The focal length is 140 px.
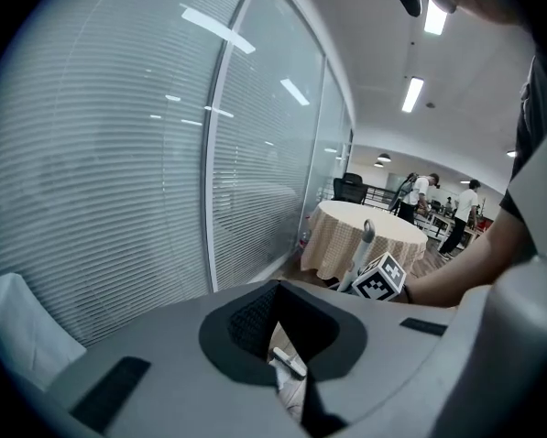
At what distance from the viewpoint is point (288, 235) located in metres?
1.45

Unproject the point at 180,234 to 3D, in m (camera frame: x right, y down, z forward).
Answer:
(-0.398, 0.068, 0.533)

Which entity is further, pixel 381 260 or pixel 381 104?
pixel 381 104

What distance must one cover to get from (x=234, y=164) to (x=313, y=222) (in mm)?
839

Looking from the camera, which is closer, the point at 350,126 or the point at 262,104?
the point at 262,104

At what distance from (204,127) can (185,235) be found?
45.7 cm

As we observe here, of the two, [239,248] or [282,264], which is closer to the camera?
[239,248]

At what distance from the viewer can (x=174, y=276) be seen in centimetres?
55.4

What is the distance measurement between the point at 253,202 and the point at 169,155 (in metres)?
0.53

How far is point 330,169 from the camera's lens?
1.96m

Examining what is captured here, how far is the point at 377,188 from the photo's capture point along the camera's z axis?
12.107 feet

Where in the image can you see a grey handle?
(365,246)

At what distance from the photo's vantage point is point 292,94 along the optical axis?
75.7cm

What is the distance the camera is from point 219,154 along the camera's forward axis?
0.55 metres

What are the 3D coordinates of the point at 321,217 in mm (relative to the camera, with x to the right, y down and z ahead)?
(379, -10, 1066)

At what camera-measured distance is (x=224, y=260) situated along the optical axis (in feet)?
2.63

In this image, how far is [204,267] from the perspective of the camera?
0.69 meters

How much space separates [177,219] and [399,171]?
503.4cm
